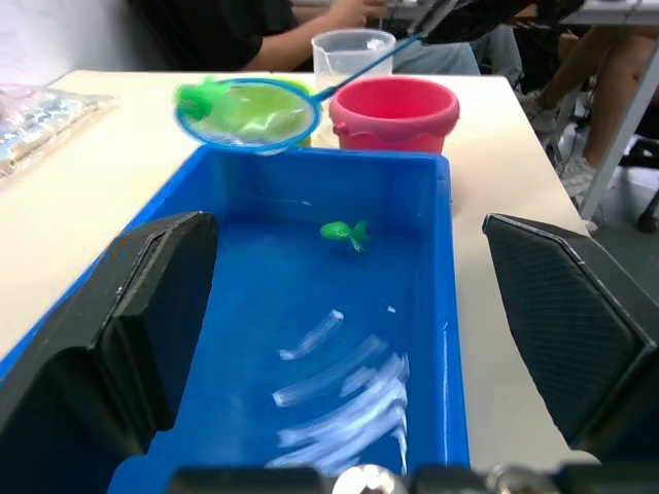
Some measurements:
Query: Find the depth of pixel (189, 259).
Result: about 77 mm
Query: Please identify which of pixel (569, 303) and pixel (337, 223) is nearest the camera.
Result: pixel (569, 303)
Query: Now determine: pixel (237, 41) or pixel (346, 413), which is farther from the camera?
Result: pixel (237, 41)
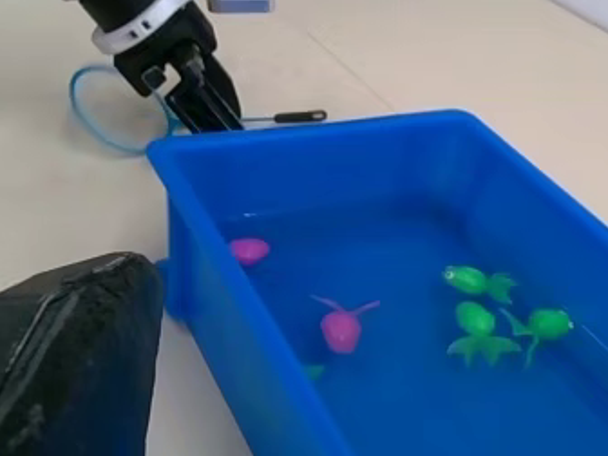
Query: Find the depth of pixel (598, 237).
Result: about 322 mm
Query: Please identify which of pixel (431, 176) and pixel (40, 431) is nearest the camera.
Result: pixel (40, 431)
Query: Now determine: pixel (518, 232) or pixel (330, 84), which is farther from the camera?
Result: pixel (330, 84)
